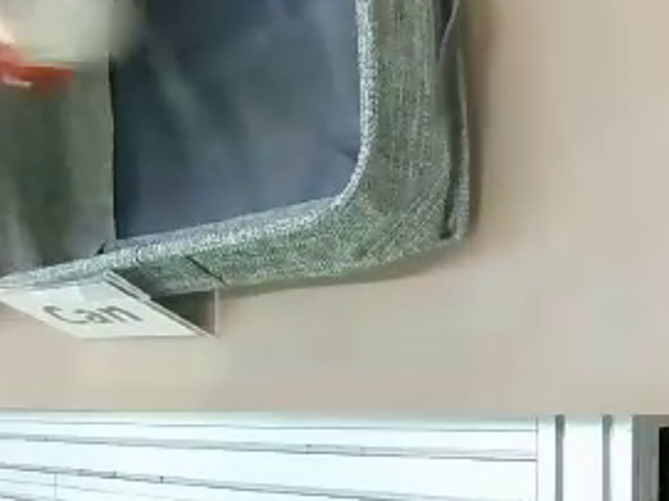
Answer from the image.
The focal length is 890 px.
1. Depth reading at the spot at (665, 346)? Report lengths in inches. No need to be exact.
approximately 14 inches
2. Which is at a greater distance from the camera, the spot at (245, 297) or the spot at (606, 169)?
the spot at (245, 297)
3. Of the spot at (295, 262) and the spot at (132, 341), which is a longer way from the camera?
the spot at (132, 341)
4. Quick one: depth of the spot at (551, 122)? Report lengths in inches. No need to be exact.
approximately 15 inches
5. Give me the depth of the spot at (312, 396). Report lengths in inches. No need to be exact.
approximately 18 inches
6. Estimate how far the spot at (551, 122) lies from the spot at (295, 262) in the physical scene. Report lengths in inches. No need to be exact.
approximately 5 inches
